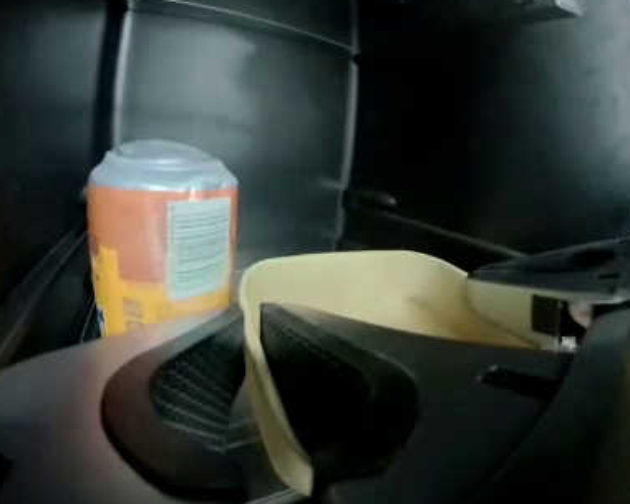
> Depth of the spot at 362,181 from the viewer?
~32.4 cm
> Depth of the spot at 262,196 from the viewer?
~27.8 cm
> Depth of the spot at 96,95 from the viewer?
~12.6 cm
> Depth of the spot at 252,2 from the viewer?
~17.9 cm
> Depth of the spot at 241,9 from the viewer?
~17.6 cm
